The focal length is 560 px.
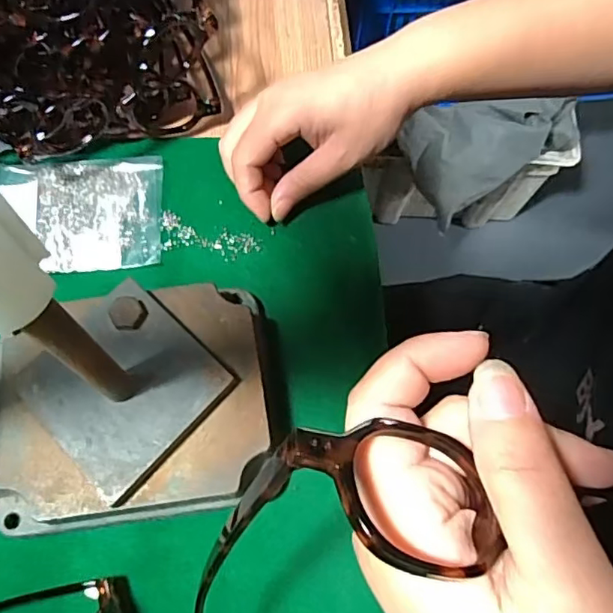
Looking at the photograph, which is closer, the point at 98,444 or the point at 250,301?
the point at 98,444

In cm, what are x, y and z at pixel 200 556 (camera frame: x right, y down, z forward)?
(-5.3, 12.1, 27.1)

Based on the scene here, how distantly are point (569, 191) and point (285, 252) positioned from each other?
107.6 centimetres

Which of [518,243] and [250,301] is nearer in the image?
[250,301]

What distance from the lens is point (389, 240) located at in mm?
1195

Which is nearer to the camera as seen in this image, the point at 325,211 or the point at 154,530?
the point at 154,530

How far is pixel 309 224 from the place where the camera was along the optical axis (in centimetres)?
34.2

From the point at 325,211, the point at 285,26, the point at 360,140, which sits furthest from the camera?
the point at 285,26

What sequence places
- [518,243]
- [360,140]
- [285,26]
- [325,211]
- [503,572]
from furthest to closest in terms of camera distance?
[518,243] → [285,26] → [325,211] → [360,140] → [503,572]

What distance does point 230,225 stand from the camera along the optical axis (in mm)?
339

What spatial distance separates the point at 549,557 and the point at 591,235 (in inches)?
49.66

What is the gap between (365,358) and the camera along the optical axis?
1.007ft

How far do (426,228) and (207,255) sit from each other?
92.9cm

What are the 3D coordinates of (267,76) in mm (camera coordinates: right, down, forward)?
(-29, -162, 384)

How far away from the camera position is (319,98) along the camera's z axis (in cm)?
29.6

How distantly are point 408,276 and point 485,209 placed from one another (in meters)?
0.20

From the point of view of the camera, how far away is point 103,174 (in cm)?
34.3

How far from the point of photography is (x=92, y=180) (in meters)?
0.34

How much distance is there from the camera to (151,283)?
324mm

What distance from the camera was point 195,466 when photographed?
258mm

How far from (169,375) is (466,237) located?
3.406 ft

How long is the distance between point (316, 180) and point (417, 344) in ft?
0.57

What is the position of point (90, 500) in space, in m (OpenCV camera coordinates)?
(-0.100, 0.089, 0.250)
